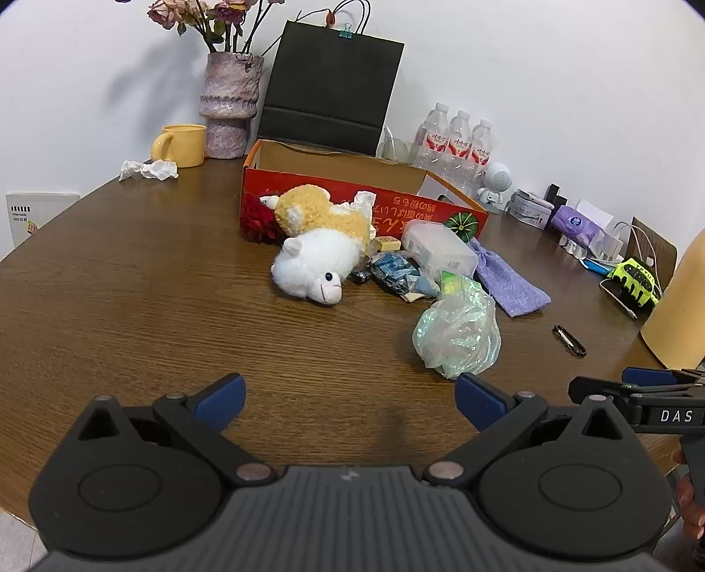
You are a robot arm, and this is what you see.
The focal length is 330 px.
Where in the image do you see a black paper bag, and how far from the camera (in cm)?
[331, 88], 58 centimeters
I need the actual distance from pixel [254, 122] to pixel [310, 116], not the on-screen one. [cm] A rough figure will do.
About 17 centimeters.
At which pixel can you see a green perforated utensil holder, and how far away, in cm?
Not in the image.
Give a pixel on the blue wrapper, and its distance along the optical axis in cm.
[395, 273], 32 centimeters
